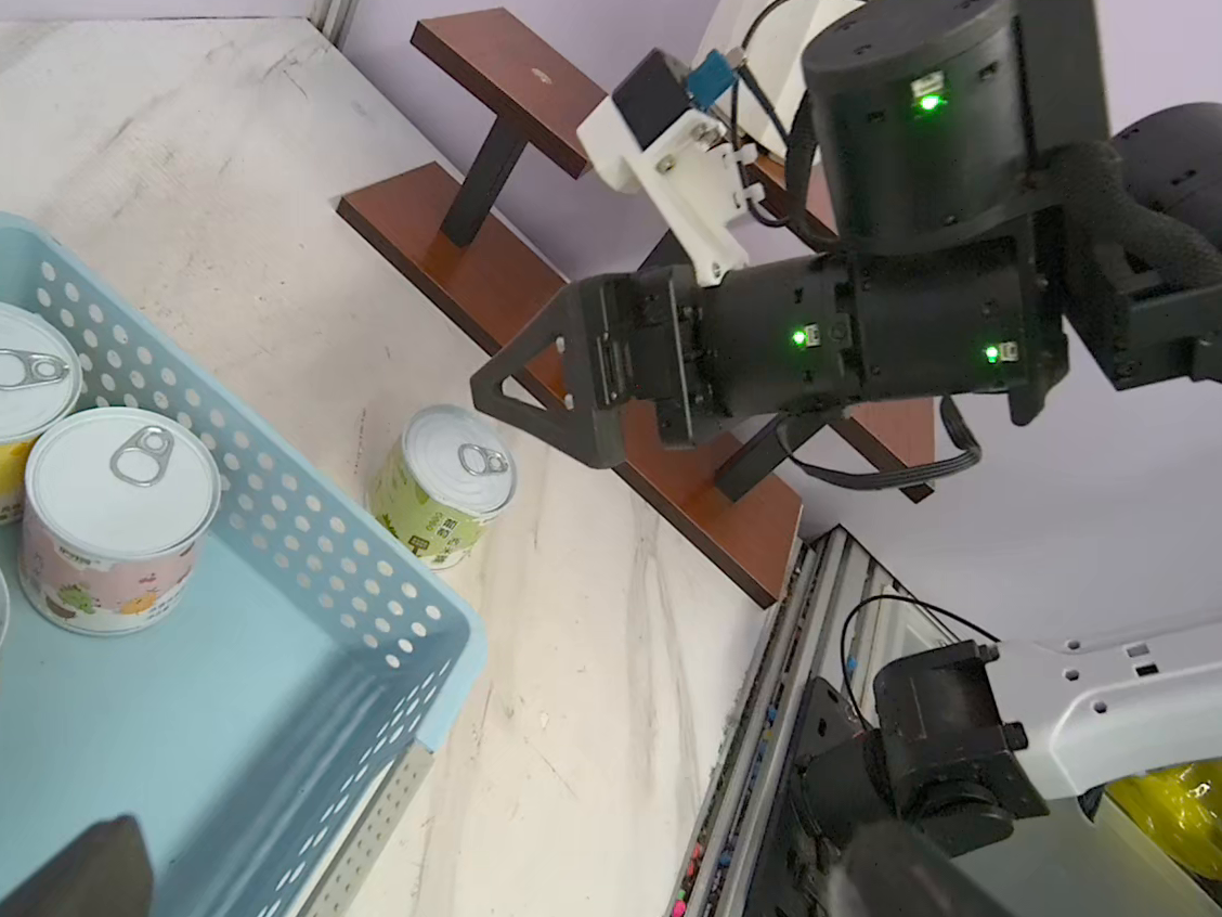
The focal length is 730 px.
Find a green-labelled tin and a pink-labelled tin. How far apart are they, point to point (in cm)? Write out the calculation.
Green-labelled tin: at (449, 476), depth ≈ 41.9 cm
Pink-labelled tin: at (124, 480), depth ≈ 31.6 cm
Gap across the image ≈ 13.2 cm
Depth gap = 41.9 - 31.6 = 10.3 cm
Straight-line distance = sqrt(gap across the image^2 + depth gap^2) = sqrt(13.2^2 + 10.3^2) = 16.7 cm
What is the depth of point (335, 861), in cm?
25.7
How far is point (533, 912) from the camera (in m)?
0.36
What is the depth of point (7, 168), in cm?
46.2
